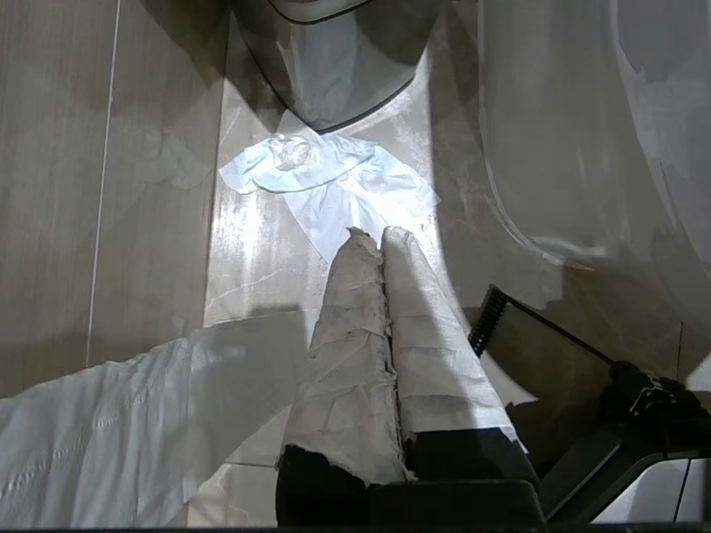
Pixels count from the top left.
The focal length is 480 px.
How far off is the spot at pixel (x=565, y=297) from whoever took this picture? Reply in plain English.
The spot at pixel (x=565, y=297) is at a depth of 64.8 cm.

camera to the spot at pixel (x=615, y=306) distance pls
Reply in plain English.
Looking through the camera, the spot at pixel (x=615, y=306) is about 65.2 cm away.

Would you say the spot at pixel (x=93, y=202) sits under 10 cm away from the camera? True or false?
False.

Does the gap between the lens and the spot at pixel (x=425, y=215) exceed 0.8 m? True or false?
False.

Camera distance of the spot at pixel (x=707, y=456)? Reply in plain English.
The range from the camera to the spot at pixel (x=707, y=456) is 37.9 cm.

